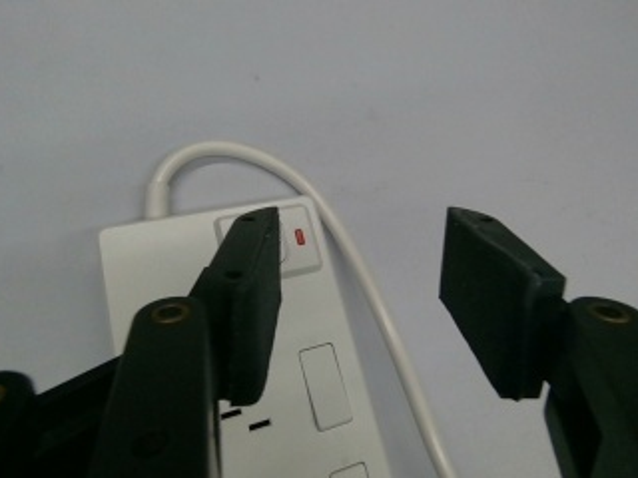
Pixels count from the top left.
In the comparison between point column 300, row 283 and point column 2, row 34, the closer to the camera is point column 300, row 283.
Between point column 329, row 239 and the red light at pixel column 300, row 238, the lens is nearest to the red light at pixel column 300, row 238.
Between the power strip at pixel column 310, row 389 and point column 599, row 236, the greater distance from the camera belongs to point column 599, row 236.
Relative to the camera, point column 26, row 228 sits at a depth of 7 inches.
